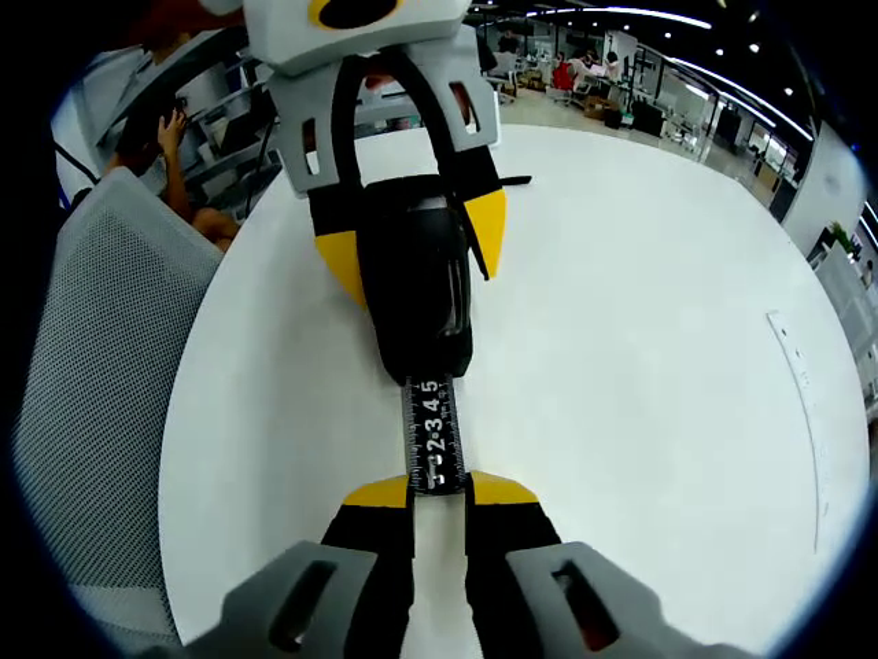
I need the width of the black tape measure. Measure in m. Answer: 0.023
